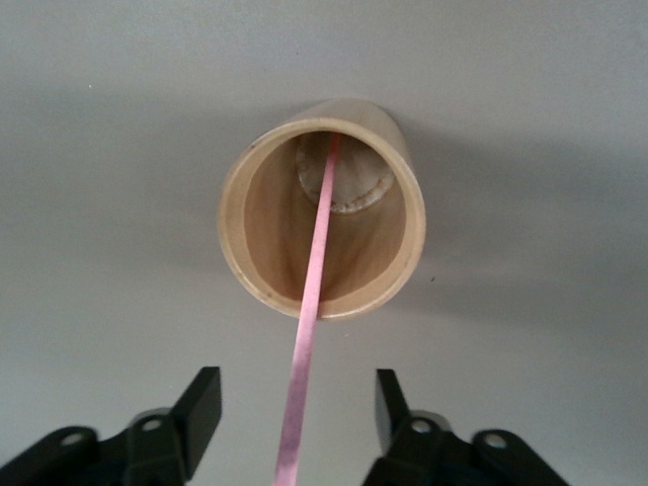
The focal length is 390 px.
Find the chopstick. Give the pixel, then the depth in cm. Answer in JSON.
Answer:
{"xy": [309, 305], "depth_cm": 15.6}

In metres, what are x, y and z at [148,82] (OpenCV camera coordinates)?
(-0.120, -0.110, 0.263)

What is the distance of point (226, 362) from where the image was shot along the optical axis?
35.6cm

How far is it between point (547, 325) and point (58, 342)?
43.6 cm

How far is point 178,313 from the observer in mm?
340

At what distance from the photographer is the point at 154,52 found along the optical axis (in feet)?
0.833

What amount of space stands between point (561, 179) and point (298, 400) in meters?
0.224

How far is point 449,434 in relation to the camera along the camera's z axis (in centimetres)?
11.5

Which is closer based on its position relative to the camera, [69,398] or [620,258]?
[620,258]

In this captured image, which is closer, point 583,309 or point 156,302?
point 583,309

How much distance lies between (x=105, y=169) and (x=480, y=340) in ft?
1.046

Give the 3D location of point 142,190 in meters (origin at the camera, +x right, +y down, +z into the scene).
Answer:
(-0.140, -0.041, 0.296)

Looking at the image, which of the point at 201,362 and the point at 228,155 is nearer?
the point at 228,155

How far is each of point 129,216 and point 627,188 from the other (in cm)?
35.4

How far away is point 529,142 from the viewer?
0.247m

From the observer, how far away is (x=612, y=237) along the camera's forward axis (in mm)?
264

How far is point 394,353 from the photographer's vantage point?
328mm

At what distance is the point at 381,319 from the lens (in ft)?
1.036
